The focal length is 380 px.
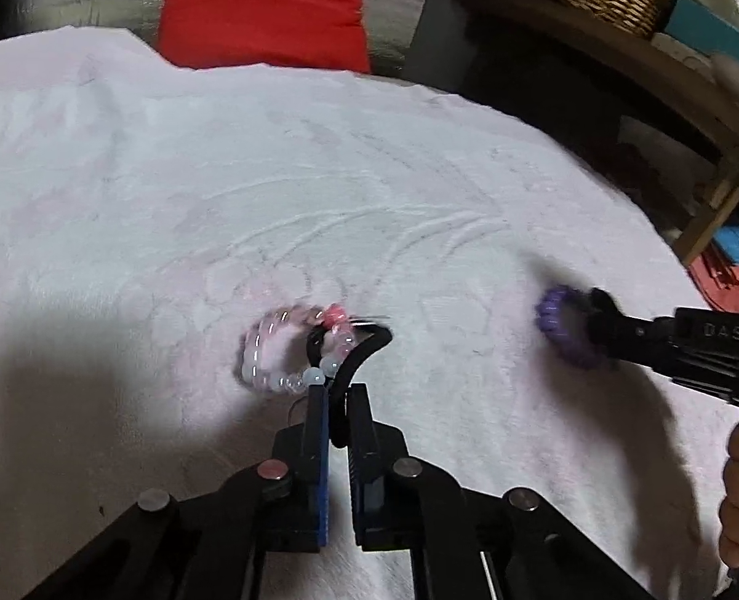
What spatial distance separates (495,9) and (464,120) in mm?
476

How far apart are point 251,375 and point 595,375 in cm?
19.3

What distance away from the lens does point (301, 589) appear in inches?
3.81

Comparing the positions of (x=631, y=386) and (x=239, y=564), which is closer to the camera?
(x=239, y=564)

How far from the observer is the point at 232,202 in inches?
8.13

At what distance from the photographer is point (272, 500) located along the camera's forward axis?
6.9 cm

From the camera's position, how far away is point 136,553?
0.149 ft

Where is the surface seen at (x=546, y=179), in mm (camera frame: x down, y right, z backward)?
(-138, 208, -388)

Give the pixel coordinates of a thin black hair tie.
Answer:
(362, 353)

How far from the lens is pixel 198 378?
13.6cm

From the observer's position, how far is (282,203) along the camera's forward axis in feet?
0.71

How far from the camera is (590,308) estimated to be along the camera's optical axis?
22.7cm

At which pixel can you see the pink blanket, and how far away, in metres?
(147, 215), 0.183 metres

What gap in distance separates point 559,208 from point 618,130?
2.034 feet

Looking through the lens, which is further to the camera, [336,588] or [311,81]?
[311,81]

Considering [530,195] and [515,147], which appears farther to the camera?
[515,147]

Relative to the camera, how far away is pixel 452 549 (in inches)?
2.08

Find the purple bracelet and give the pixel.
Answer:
(562, 326)

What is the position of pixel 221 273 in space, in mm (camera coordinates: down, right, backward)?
(-12, -70, -169)

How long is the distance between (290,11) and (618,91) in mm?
750
